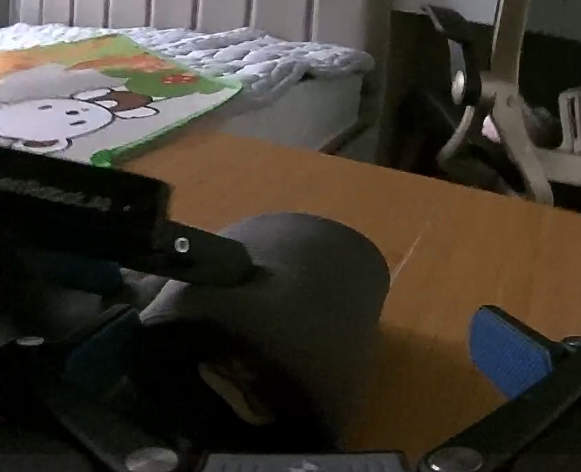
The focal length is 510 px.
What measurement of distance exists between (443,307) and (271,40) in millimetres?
1137

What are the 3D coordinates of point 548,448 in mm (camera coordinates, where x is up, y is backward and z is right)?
(-28, -56, 33)

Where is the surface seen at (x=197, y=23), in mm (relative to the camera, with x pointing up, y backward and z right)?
(625, -1421, -281)

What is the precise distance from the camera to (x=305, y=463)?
2.31 inches

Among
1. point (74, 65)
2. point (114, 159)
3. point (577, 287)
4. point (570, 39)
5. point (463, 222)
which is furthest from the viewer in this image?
point (74, 65)

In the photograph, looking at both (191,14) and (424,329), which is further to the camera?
(191,14)

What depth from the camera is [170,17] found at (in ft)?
4.756

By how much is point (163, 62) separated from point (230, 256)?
2.555ft

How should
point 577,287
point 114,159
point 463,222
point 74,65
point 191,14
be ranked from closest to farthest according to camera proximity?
point 577,287, point 463,222, point 114,159, point 74,65, point 191,14

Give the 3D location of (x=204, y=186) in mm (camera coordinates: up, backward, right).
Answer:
(40, -417, -71)

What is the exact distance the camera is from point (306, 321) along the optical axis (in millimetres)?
164

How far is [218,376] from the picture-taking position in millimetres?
160

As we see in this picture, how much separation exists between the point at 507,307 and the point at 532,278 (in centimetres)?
4.5

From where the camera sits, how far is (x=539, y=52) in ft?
2.510

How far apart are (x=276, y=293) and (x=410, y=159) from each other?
1.514m

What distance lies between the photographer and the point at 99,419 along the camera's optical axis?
6.8 cm

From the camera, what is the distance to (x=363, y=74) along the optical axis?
3.958ft

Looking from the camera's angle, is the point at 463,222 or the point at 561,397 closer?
the point at 561,397

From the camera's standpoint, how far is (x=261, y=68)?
0.839 metres

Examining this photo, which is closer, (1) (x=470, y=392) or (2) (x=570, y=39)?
(1) (x=470, y=392)

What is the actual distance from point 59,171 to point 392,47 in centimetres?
142.6

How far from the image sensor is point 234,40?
1.211m

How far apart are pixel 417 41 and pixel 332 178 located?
1175mm
